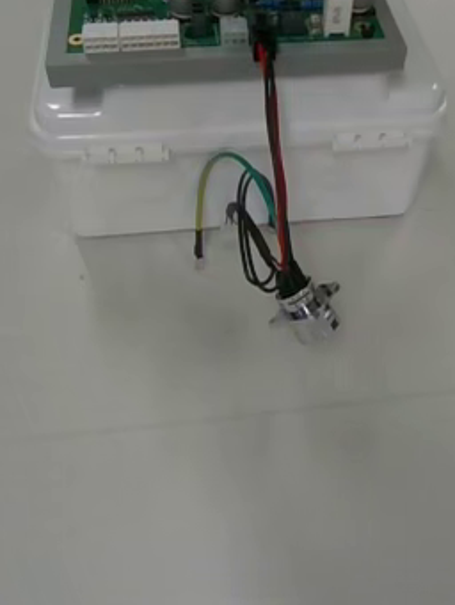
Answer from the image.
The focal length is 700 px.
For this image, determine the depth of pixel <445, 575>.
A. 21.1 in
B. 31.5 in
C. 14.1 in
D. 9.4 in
C
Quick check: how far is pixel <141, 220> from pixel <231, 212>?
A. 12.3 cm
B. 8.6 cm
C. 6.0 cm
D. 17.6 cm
C
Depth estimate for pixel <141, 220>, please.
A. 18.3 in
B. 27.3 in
A
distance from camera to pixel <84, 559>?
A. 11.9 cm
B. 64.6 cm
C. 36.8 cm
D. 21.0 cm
C
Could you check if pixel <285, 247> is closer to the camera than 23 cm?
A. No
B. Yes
A
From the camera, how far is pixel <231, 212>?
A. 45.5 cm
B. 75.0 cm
A
